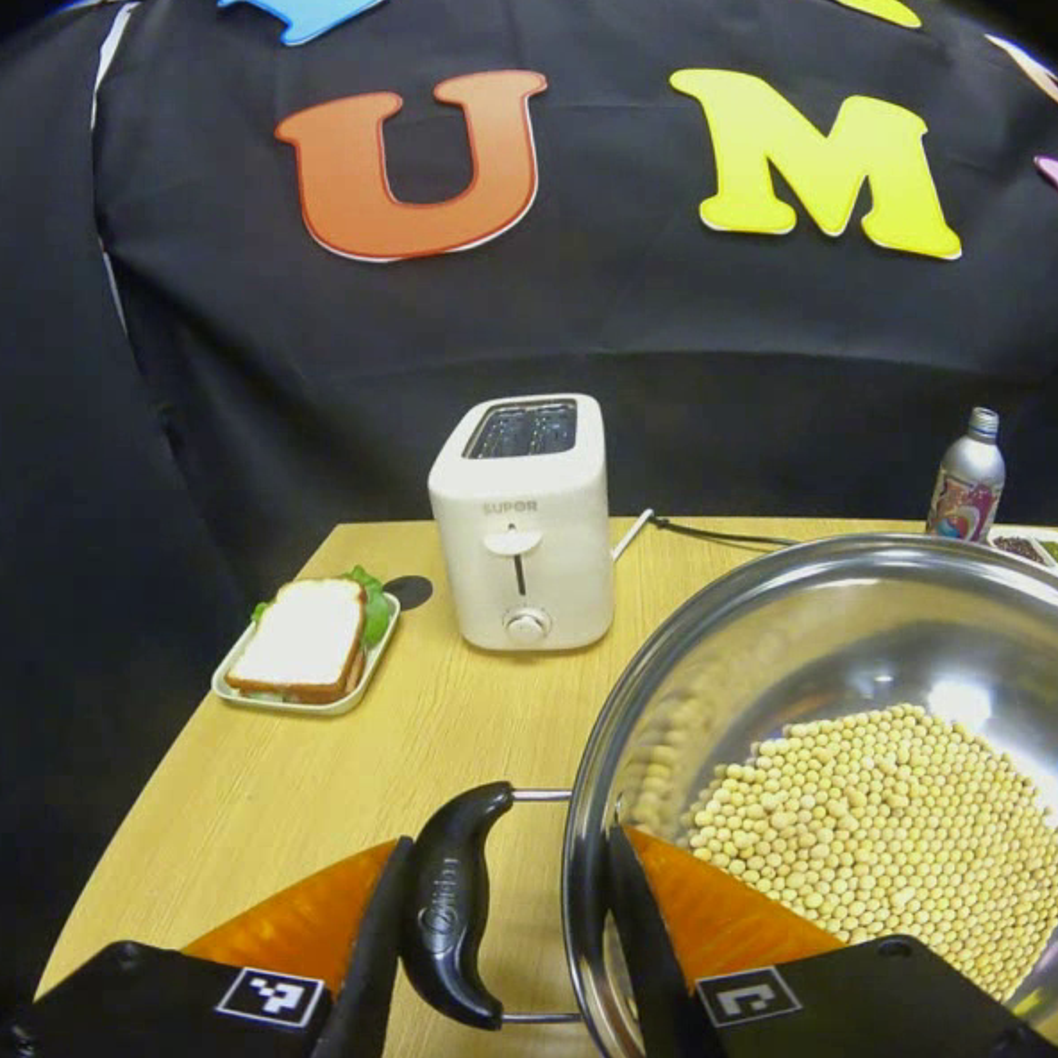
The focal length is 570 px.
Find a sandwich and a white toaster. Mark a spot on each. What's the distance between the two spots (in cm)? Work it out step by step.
Sandwich: pixel (304, 649), depth ~ 40.2 cm
White toaster: pixel (519, 485), depth ~ 34.3 cm
Gap across the image ~ 20.2 cm
Depth gap = 40.2 - 34.3 = 5.9 cm
Straight-line distance = sqrt(gap across the image**2 + depth gap**2) = sqrt(20.2**2 + 5.9**2) = 21.0 cm
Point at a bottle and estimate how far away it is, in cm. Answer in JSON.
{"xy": [971, 476], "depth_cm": 34.8}
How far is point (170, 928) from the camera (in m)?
0.242
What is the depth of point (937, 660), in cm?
21.9
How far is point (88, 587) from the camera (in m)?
0.549
